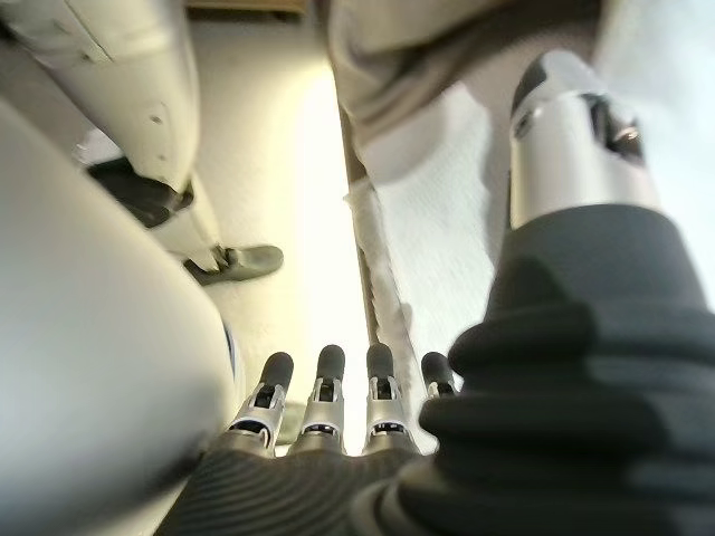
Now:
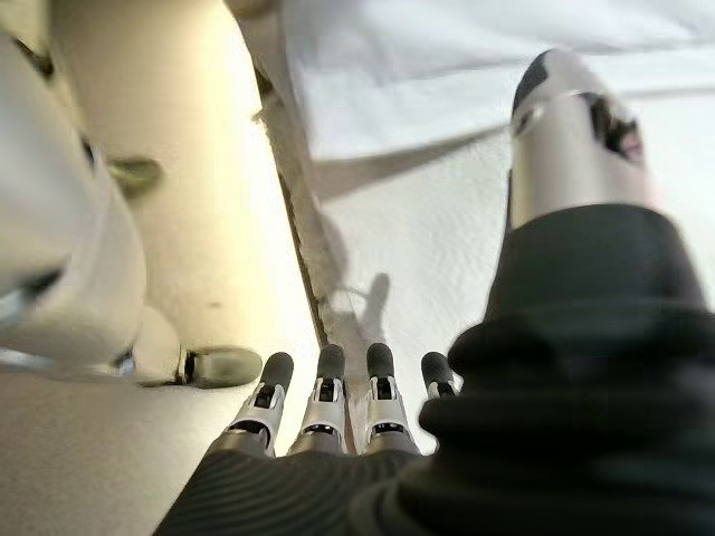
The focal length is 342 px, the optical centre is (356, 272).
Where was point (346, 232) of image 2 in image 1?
[418, 338]
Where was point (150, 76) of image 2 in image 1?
[240, 152]
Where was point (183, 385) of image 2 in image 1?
hidden
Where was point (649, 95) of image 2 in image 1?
out of view
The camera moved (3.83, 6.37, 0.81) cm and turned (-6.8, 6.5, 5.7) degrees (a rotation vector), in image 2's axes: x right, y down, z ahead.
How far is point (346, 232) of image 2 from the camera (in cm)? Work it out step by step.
In image 1: (418, 338)
Lens distortion: small
With the camera's turn undone = (418, 338) rotated by (6.8, -6.5, -5.7) degrees = (382, 292)
Disparity in y = 292 - 232 = 60 px
Pixels from centre = 292 - 272 = 20 px
Depth = (focal length * move down - pixels from centre * move ahead) / disparity = (342 * 6.37 - 20 * 0.81) / 60 = (2178.54 - 16.2) / 60 = 2162.34 / 60 = 36.0 cm
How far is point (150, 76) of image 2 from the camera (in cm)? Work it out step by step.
In image 1: (240, 152)
Lens distortion: small
With the camera's turn undone = (240, 152) rotated by (6.8, -6.5, -5.7) degrees = (173, 112)
Disparity in y = 112 - 76 = 36 px
Pixels from centre = 112 - 272 = -160 px
Depth = (focal length * move down - pixels from centre * move ahead) / disparity = (342 * 6.37 - (-160) * 0.81) / 36 = (2178.54 - (-129.6)) / 36 = 2308.14 / 36 = 64.1 cm
